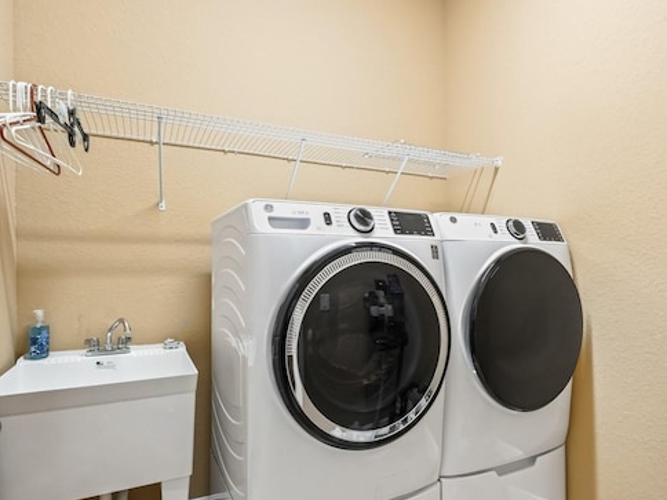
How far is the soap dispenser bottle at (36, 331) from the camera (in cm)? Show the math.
Opposite edges: (42, 309), (37, 360)
Physical span ≈ 18.4 cm
Apparent span = √((42 - 37)² + (360 - 309)²) = 51 px
Focal length ≈ 410 px
Distance from the camera = focal length · physical span / apparent span = 410 · 18.4 / 51 = 147.9 cm
